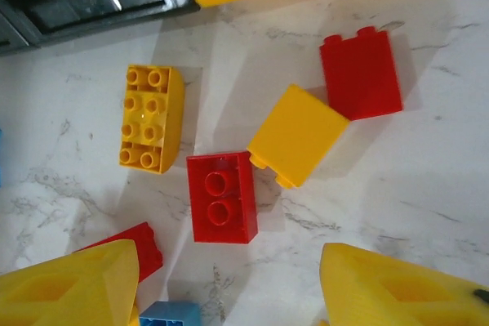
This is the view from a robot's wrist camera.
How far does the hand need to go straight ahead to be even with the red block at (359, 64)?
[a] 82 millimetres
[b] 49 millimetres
a
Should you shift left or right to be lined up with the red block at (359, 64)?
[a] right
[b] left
a
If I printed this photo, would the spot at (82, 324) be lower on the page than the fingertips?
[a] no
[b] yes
b
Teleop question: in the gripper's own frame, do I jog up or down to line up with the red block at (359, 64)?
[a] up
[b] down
a
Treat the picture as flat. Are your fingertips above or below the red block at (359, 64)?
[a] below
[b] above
a
